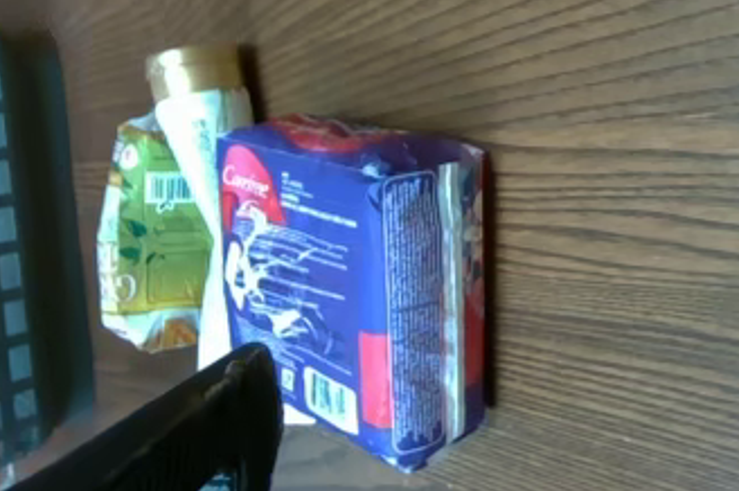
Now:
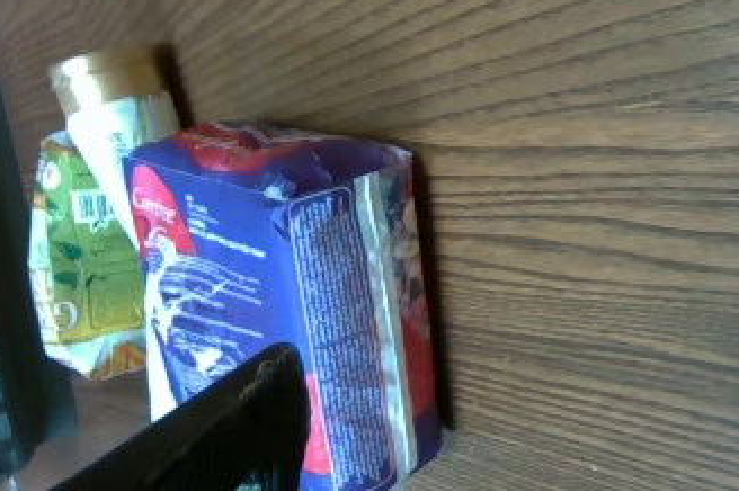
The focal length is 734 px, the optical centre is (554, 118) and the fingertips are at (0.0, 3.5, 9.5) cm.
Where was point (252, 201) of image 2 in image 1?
[350, 177]
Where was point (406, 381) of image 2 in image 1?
[463, 353]
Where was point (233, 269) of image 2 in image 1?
[322, 237]
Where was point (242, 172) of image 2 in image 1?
[340, 152]
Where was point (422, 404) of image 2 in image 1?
[473, 376]
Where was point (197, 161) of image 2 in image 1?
[294, 142]
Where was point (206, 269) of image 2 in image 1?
[293, 238]
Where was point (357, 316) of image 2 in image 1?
[429, 287]
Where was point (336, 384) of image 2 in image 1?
[406, 345]
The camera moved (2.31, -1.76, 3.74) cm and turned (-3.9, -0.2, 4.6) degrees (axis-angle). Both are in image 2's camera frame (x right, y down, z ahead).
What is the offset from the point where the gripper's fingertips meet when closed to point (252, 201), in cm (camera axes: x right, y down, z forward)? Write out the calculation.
In image 1: (350, 177)
Lens distortion: small
Without the rotation = (350, 177) rotated by (3.9, 0.2, -4.6) degrees = (357, 143)
Disparity in x = 357 - 252 = 105 px
Pixels from centre = 357 - 554 = -197 px
Depth = (focal length * move right - pixels from centre * move ahead) / disparity = (734 * 2.31 - (-197) * 3.74) / 105 = (1695.54 - (-736.78)) / 105 = 2432.32 / 105 = 23.2 cm
Right of the camera = (x - centre x) * depth / focal length = (252 - 554) * 23.2 / 734 = -9.5 cm
Down from the camera = (y - centre y) * depth / focal length = (201 - 118) * 23.2 / 734 = 2.6 cm
From the fingertips = (right, down, depth) - fingertips = (-9.5, 2.6, 23.2) - (0.0, 3.5, 9.5) = (-9.5, -0.9, 13.7) cm
If I closed now, would that point be between the fingertips? no
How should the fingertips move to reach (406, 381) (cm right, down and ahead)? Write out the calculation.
In image 1: (463, 353)
Lens distortion: small
Without the rotation = (463, 353) rotated by (3.9, 0.2, -4.6) degrees = (484, 305)
Disparity in x = 484 - 406 = 78 px
Pixels from centre = 484 - 554 = -70 px
Depth = (focal length * move right - pixels from centre * move ahead) / disparity = (734 * 2.31 - (-70) * 3.74) / 78 = (1695.54 - (-261.8)) / 78 = 1957.34 / 78 = 25.1 cm
Right of the camera = (x - centre x) * depth / focal length = (406 - 554) * 25.1 / 734 = -5.1 cm
Down from the camera = (y - centre y) * depth / focal length = (381 - 118) * 25.1 / 734 = 9.0 cm
From the fingertips = (right, down, depth) - fingertips = (-5.1, 9.0, 25.1) - (0.0, 3.5, 9.5) = (-5.1, 5.5, 15.6) cm
If I closed now, would that point be between the fingertips? no
